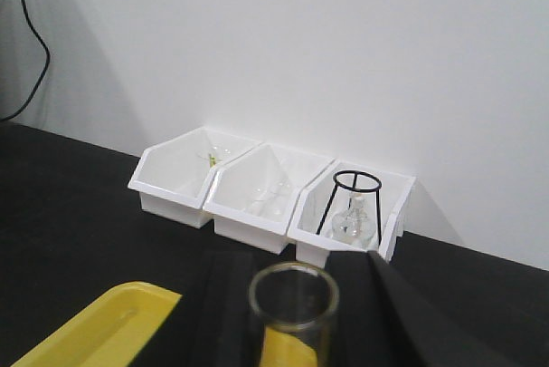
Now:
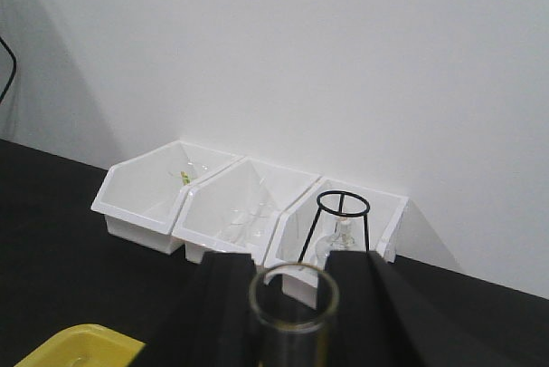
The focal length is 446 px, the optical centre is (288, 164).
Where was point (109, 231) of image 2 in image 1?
[143, 208]
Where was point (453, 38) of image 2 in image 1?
[458, 31]
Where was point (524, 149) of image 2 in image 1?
[521, 133]
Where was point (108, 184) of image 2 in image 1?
[142, 165]
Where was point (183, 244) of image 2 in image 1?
[211, 218]
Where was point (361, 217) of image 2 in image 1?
[373, 194]
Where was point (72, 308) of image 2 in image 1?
[118, 271]
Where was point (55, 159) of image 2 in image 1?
[85, 145]
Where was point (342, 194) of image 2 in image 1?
[355, 173]
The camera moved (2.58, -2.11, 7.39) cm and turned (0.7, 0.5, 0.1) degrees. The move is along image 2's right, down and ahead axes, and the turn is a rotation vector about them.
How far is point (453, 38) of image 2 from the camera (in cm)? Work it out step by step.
In image 1: (458, 31)
Lens distortion: small
With the camera's turn undone = (458, 31) rotated by (-0.7, -0.5, -0.1) degrees = (453, 37)
Shift in y = 37 - 38 = -1 px, too small to triangulate
Depth ≈ 66.9 cm
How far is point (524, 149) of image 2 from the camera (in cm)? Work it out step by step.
In image 1: (521, 133)
Lens distortion: small
With the camera's turn undone = (521, 133) rotated by (-0.7, -0.5, -0.1) degrees = (516, 138)
Shift in y = 138 - 149 = -11 px
Pixels from centre = 138 - 164 = -26 px
Depth = (focal length * move down - pixels from centre * move ahead) / shift = (446 * (-2.11) - (-26) * 7.39) / (-11) = (-941.06 - (-192.14)) / (-11) = -748.92 / (-11) = 68.1 cm
